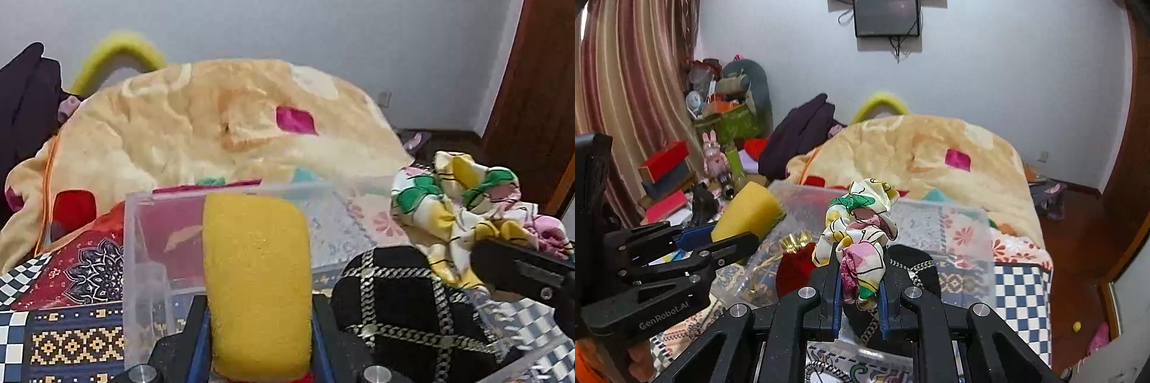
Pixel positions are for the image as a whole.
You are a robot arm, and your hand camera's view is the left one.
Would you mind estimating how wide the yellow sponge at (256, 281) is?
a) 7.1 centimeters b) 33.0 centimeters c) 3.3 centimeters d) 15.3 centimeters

c)

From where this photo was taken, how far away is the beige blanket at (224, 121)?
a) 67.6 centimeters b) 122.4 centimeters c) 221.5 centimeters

a)

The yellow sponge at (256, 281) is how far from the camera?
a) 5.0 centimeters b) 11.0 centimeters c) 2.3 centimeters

b)

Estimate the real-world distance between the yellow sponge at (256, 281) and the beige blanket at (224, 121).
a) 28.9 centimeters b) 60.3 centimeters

b)

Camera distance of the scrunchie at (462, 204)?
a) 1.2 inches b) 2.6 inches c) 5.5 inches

c)

